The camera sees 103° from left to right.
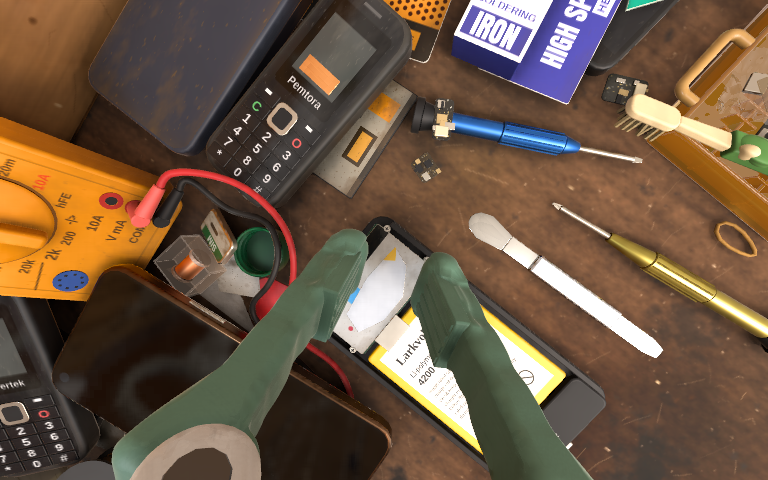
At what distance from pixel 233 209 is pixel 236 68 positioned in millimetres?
67

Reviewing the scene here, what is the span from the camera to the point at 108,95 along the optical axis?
0.155m

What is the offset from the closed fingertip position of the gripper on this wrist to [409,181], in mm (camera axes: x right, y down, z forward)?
(11, -44, 27)

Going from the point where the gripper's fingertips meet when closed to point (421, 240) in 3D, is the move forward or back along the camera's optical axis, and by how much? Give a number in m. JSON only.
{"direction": "forward", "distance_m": 0.029}

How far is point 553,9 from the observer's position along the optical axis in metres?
0.141

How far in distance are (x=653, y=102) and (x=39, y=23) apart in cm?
26.8

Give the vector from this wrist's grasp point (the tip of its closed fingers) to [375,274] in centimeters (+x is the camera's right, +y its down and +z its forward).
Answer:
(-0.7, 0.4, 2.5)

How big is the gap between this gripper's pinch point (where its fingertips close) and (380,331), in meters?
0.045

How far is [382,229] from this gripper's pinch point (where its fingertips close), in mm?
31

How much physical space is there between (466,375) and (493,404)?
15mm

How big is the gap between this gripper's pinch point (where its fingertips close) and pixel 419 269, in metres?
0.028

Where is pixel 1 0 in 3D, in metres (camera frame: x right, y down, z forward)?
(-0.155, -0.097, 0.125)

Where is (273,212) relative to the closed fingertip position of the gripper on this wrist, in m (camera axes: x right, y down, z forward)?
(-0.055, -0.027, 0.012)

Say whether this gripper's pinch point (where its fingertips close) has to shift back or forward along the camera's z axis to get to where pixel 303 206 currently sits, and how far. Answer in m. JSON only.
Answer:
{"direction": "forward", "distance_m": 0.034}

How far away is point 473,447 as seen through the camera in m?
0.166

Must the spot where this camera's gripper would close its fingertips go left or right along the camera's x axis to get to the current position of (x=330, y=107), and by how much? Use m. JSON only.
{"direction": "left", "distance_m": 0.028}

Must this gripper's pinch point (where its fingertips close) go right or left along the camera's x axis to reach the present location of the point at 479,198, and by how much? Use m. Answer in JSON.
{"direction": "right", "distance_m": 0.047}

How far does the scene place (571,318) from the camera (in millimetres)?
160

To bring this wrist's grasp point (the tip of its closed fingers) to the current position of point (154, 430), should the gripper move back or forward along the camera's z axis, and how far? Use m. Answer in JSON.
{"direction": "back", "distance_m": 0.083}

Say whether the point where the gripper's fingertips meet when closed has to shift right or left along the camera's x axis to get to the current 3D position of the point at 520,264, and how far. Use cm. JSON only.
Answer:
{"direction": "right", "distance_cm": 6.8}
